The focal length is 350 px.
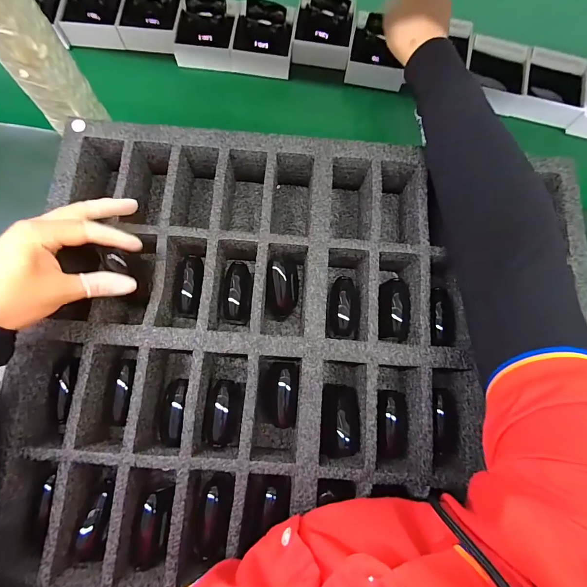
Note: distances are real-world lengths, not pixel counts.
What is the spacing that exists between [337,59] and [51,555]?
0.623m

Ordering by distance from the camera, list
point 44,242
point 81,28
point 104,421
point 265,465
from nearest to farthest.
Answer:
1. point 44,242
2. point 265,465
3. point 104,421
4. point 81,28

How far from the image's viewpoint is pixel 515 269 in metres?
0.301

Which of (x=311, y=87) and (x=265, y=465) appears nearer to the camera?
(x=265, y=465)

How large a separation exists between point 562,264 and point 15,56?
1.579ft

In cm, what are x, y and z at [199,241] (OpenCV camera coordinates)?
(-9.5, -5.2, 34.6)

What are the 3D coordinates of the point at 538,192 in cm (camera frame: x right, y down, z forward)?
(20.4, -8.5, 29.2)

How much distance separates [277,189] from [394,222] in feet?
0.476

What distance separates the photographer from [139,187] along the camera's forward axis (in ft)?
1.208

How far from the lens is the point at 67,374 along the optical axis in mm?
324

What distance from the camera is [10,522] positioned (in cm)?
28.7

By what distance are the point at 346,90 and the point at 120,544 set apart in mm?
589

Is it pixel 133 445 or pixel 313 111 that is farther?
pixel 313 111

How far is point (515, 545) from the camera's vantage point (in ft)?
0.556

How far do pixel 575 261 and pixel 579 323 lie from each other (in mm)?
113

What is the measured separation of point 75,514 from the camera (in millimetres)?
293

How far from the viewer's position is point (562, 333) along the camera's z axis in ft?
0.885

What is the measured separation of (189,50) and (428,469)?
0.570 metres

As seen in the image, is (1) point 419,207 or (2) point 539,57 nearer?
(1) point 419,207

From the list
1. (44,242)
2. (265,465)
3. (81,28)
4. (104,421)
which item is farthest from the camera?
(81,28)

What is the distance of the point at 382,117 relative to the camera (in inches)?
19.85

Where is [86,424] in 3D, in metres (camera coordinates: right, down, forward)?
(-0.184, 0.117, 0.304)

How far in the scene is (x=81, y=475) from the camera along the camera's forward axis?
0.978 ft
